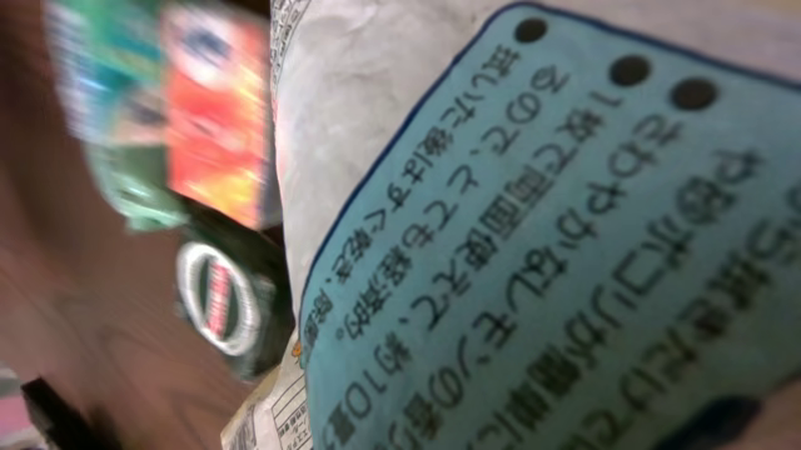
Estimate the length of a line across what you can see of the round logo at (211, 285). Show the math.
True size ≈ 5.6 cm
Opposite edges: (190, 242), (245, 352)
Size in the image = √((245 - 190)² + (352 - 242)²) = 123 px
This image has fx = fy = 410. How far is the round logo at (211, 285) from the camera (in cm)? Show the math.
Depth = focal length × true size / size in the image = 410 × 5.6 / 123 = 18.7 cm
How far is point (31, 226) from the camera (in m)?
0.382
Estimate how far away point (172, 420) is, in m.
0.321
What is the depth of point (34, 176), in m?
0.342
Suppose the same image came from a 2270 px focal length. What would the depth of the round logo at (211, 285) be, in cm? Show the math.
Depth = focal length × true size / size in the image = 2270 × 5.6 / 123 = 103.3 cm
